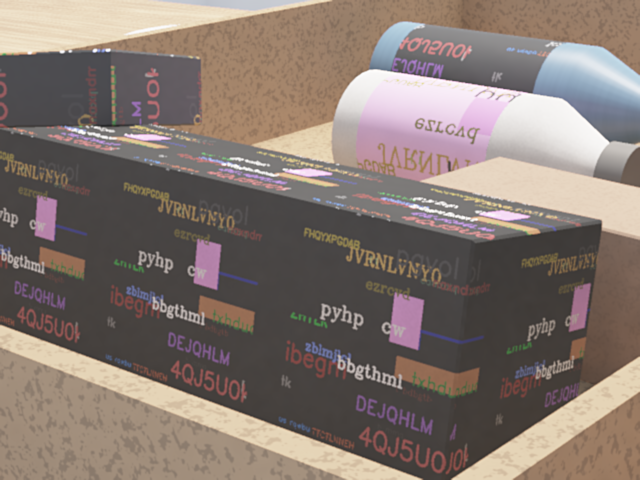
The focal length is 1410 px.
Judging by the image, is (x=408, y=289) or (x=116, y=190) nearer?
(x=408, y=289)

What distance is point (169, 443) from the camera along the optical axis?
0.290 meters

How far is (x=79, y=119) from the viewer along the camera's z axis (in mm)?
520

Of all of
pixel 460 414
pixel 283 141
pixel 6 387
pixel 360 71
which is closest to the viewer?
pixel 6 387

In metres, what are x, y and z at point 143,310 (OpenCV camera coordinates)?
(-0.056, 0.022, 0.447)

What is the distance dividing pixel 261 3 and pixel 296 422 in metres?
4.228

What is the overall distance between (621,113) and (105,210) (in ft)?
1.127

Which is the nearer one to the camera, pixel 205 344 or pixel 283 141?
pixel 205 344

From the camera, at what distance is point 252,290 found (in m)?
0.417

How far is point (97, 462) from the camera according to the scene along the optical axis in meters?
0.307

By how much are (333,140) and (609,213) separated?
0.221 m

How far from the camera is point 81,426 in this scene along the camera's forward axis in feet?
1.009

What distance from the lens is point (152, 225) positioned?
44.1cm

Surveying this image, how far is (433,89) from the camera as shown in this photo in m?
0.651

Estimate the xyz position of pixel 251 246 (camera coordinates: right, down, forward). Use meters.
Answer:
(-0.020, 0.002, 0.416)

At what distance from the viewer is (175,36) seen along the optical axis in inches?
28.41
